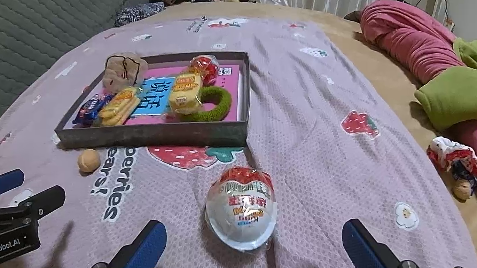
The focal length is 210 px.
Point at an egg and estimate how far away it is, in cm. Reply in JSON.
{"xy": [242, 208], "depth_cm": 13.8}
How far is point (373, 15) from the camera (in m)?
0.592
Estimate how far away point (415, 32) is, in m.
0.473
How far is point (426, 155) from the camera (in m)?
0.267
